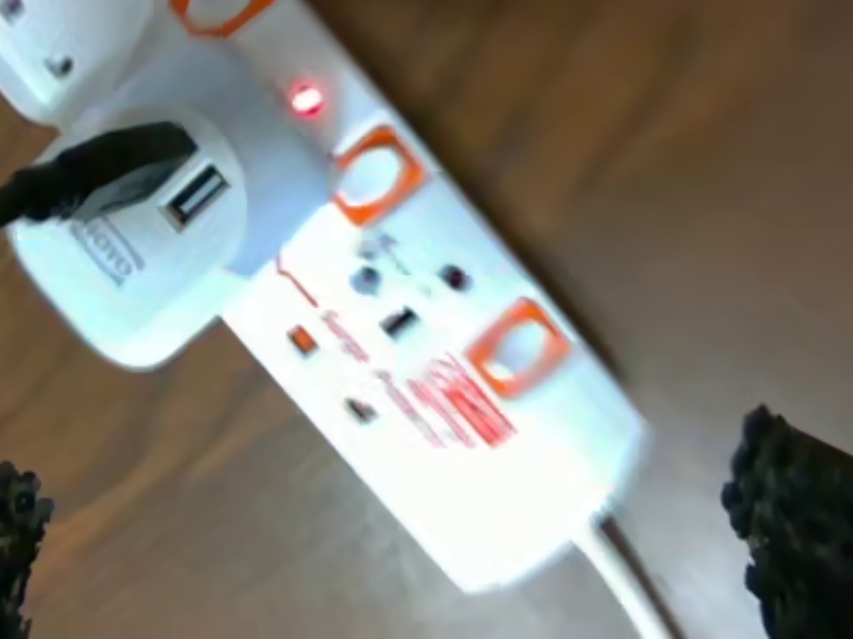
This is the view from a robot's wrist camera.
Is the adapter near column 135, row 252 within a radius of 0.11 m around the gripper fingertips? Yes
